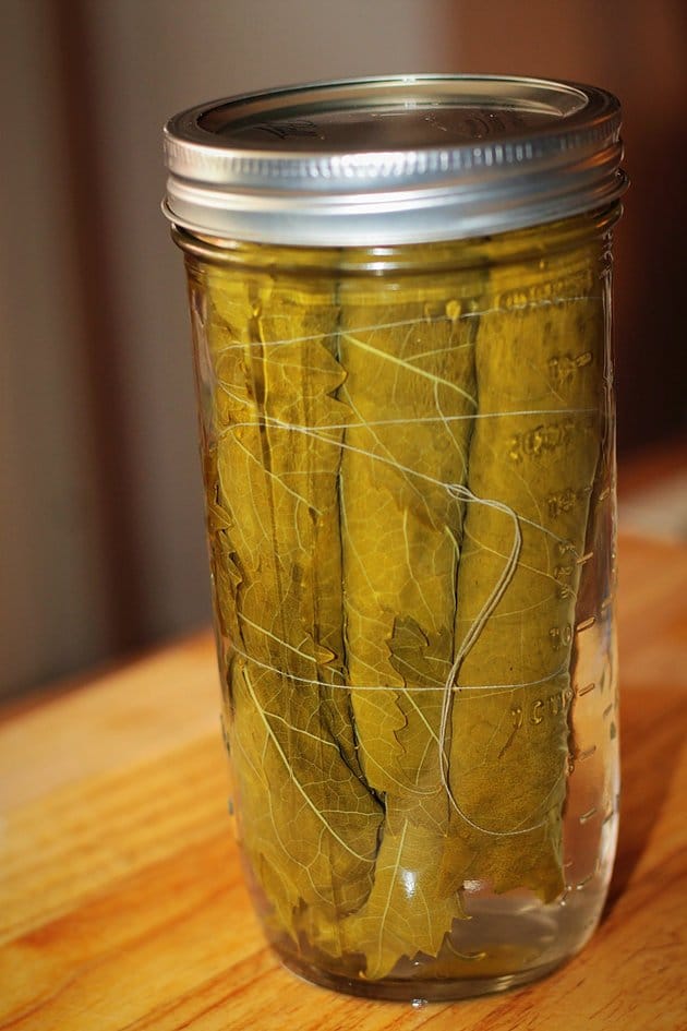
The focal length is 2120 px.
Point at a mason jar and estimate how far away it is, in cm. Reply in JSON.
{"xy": [408, 514], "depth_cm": 42.5}
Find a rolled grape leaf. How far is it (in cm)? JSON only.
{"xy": [402, 590], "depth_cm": 43.1}
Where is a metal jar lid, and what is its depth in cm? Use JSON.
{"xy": [394, 160], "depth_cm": 39.8}
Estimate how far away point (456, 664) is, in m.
0.437
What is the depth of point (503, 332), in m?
0.416
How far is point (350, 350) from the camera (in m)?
0.416
